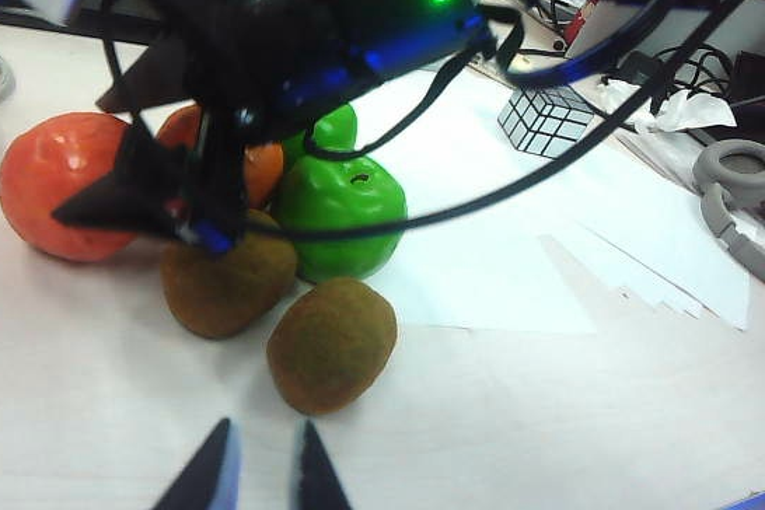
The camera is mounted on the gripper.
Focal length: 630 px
Only counting the approach direction, the kiwi at pixel (331, 345) is forward of the fingertip plane by 148 mm.
For the fingers to line up with the kiwi at pixel (331, 345), the hand should shift 9 mm right.
